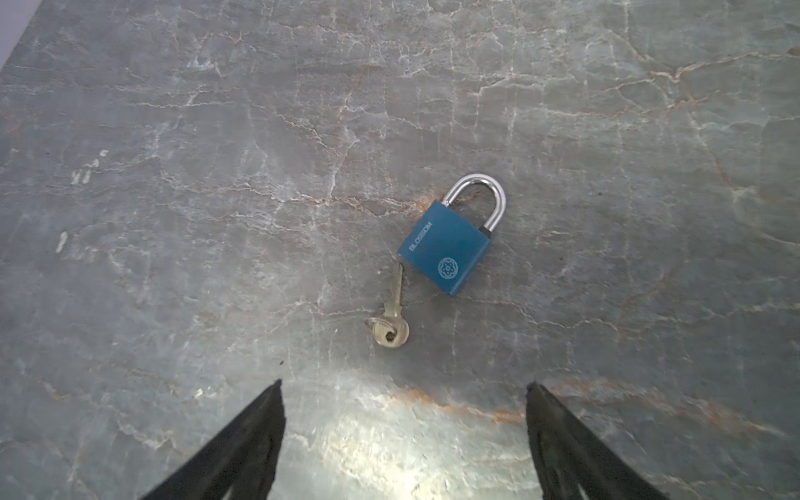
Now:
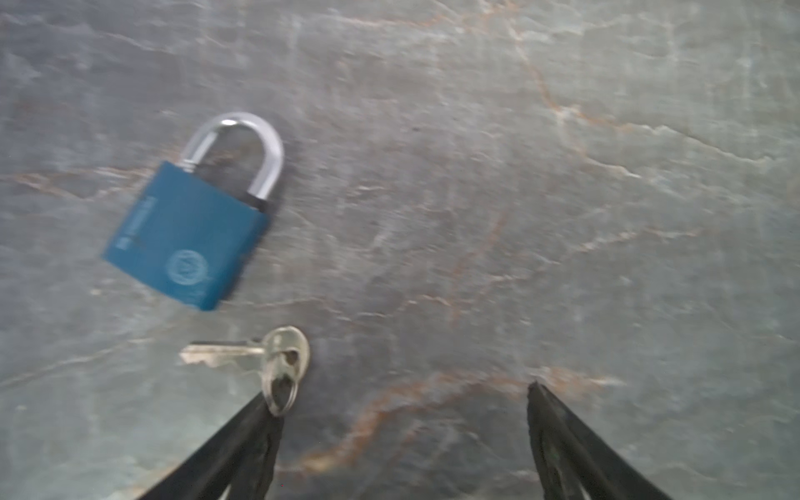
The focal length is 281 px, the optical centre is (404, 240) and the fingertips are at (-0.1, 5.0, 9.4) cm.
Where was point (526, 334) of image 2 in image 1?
[686, 369]
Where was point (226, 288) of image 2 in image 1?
[461, 285]
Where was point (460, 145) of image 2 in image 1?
[637, 209]
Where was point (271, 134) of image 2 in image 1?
[499, 189]
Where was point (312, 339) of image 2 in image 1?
[509, 331]
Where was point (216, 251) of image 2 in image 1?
[464, 260]
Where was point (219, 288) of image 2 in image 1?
[460, 285]
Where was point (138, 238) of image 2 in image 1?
[420, 246]
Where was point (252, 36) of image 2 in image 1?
[484, 121]
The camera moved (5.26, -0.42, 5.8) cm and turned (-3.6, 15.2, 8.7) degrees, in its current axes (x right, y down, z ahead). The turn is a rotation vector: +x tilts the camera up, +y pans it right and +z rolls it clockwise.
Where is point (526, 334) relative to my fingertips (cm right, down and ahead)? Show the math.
Match in image 1: (686, 369)
Lens distortion: small
With the camera's turn undone = (686, 369) rotated by (3.6, -15.2, -8.7) degrees = (573, 296)
Disparity in x = 573 - 526 = 47 px
Pixels from centre = 573 - 404 = 169 px
Depth = (focal length * move right - pixels from centre * move ahead) / disparity = (281 * 5.26 - 169 * 5.8) / 47 = (1478.06 - 980.2) / 47 = 497.86 / 47 = 10.6 cm
Right of the camera ~ 4.6 cm
Down from the camera ~ 3.3 cm
Offset = (right, down, depth) - fingertips = (4.6, 3.3, 10.6) - (-0.1, 5.0, 9.4) = (4.7, -1.7, 1.2) cm
If I closed now, would that point be between the fingertips? no
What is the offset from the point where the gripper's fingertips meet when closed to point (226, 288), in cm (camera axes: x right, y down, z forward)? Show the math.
Match in image 1: (461, 285)
Lens distortion: small
With the camera's turn undone = (461, 285) rotated by (3.6, -15.2, -8.7) degrees = (390, 263)
Disparity in x = 390 - 226 = 164 px
Pixels from centre = 390 - 404 = -14 px
Depth = (focal length * move right - pixels from centre * move ahead) / disparity = (281 * 5.26 - (-14) * 5.8) / 164 = (1478.06 - (-81.2)) / 164 = 1559.26 / 164 = 9.5 cm
Right of the camera = (x - centre x) * depth / focal length = (226 - 404) * 9.5 / 281 = -6.0 cm
Down from the camera = (y - centre y) * depth / focal length = (288 - 240) * 9.5 / 281 = 1.6 cm
Offset = (right, down, depth) - fingertips = (-6.0, 1.6, 9.5) - (-0.1, 5.0, 9.4) = (-5.9, -3.4, 0.1) cm
If I closed now, would that point be between the fingertips? no
